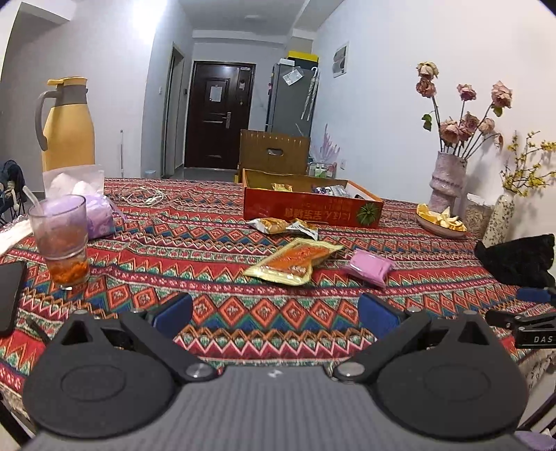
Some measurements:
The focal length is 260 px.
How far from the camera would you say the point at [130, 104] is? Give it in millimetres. 2171
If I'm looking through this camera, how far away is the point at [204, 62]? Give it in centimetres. 379.6
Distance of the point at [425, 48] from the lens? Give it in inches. 35.7
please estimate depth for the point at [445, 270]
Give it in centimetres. 41.5
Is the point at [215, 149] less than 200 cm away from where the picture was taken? no
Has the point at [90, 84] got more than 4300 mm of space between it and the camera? no
